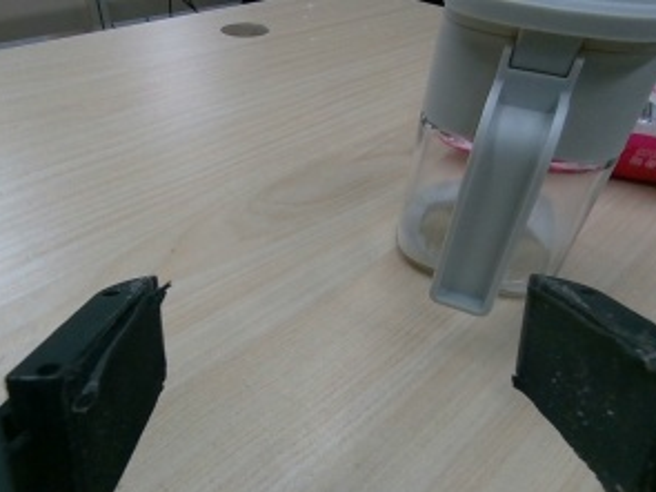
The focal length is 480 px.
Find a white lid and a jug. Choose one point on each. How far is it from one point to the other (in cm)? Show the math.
White lid: pixel (643, 21), depth ≈ 12.7 cm
Jug: pixel (545, 72), depth ≈ 14.1 cm
Offset in the image plane ≈ 2.0 cm
Depth offset = 14.1 − 12.7 = 1.4 cm
Total distance = √(offset in the image plane² + depth offset²) = √(2.0² + 1.4²) = 2.4 cm
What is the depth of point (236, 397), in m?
0.17
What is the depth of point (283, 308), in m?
0.20
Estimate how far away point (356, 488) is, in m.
0.14
